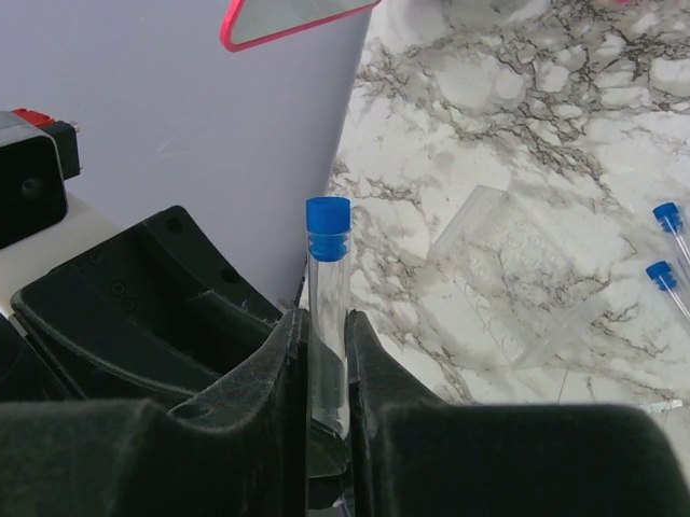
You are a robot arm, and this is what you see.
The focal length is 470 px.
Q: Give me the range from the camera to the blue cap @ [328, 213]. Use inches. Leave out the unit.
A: 5
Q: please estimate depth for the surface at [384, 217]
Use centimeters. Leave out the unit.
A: 54
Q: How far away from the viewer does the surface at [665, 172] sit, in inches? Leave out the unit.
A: 12
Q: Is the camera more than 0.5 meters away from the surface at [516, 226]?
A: Nope
